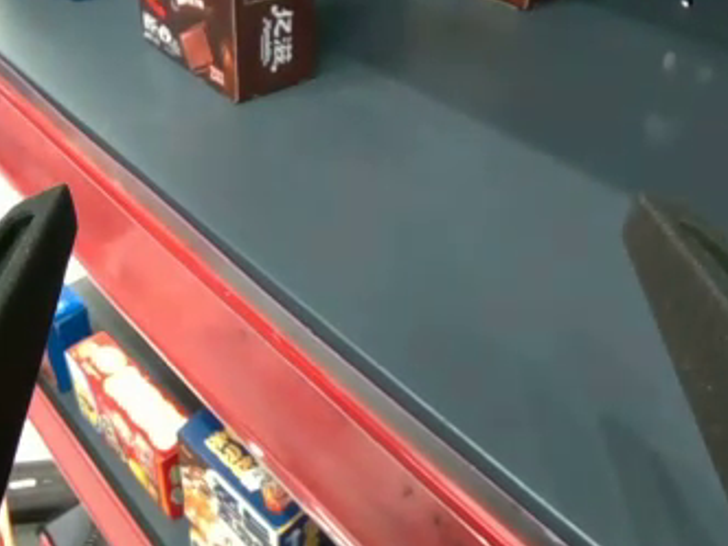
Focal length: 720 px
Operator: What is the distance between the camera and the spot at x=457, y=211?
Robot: 28.3 centimeters.
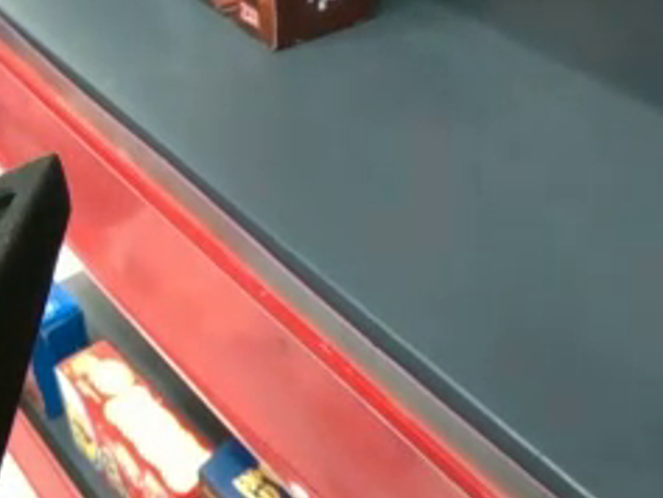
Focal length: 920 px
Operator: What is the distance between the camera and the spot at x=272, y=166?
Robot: 28.5 centimeters.
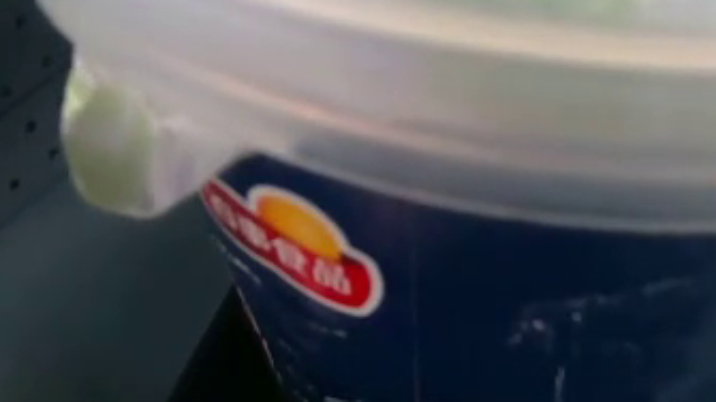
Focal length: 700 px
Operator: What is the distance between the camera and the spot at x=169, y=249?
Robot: 36.6 centimeters.
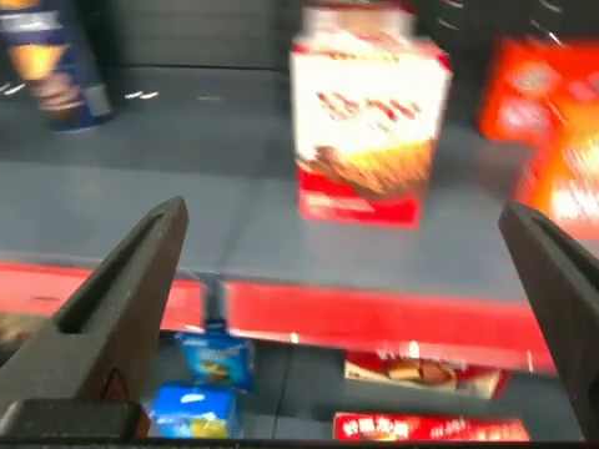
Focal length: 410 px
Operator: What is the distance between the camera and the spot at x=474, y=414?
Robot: 60.4 centimeters.
